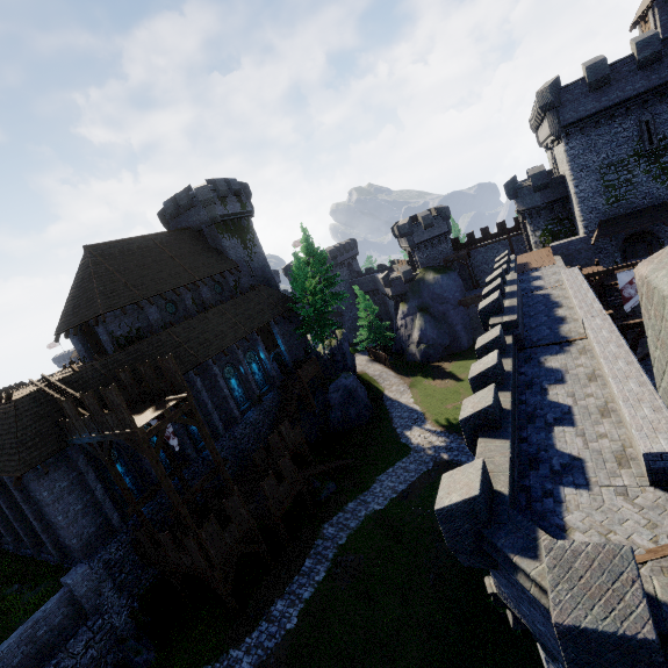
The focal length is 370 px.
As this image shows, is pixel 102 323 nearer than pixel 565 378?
No

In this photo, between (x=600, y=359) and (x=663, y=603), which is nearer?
(x=663, y=603)

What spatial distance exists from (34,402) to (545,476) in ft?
79.4

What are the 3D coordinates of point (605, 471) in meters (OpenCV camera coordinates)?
(7.55, 3.81, 10.71)

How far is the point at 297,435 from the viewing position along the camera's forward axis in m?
30.0

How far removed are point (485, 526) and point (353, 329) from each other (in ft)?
192

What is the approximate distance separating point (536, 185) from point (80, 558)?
150 ft

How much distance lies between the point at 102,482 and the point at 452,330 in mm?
40126

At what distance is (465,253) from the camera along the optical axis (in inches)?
1924

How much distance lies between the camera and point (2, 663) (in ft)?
50.7

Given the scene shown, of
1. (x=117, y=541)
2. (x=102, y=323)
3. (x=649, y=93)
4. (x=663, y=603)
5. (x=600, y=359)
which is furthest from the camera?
(x=649, y=93)

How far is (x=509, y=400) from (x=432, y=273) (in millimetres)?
37850

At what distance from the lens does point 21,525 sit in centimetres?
2105

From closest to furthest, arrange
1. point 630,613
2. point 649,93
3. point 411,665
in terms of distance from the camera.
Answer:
point 630,613 → point 411,665 → point 649,93

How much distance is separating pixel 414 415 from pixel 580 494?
27370 millimetres

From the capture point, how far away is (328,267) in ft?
135

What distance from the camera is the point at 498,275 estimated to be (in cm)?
2558

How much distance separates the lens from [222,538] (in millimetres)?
18596

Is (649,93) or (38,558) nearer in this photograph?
(38,558)

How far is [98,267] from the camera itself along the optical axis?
2772 centimetres

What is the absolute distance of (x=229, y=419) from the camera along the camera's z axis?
2962 centimetres

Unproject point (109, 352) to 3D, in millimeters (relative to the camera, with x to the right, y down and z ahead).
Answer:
(-16581, 1356, 26858)

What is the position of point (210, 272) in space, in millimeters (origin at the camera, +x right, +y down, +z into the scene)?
(-11712, -5856, 34721)
